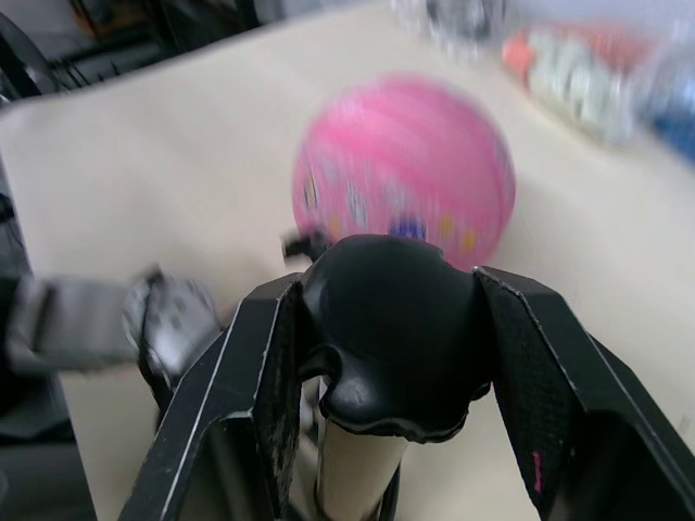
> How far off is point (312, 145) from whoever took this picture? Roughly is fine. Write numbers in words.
thirteen inches
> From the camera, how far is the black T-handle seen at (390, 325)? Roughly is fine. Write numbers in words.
three inches
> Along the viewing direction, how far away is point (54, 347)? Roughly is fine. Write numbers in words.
ten inches
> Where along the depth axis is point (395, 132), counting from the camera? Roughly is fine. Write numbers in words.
eleven inches
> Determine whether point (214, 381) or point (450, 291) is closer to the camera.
point (214, 381)
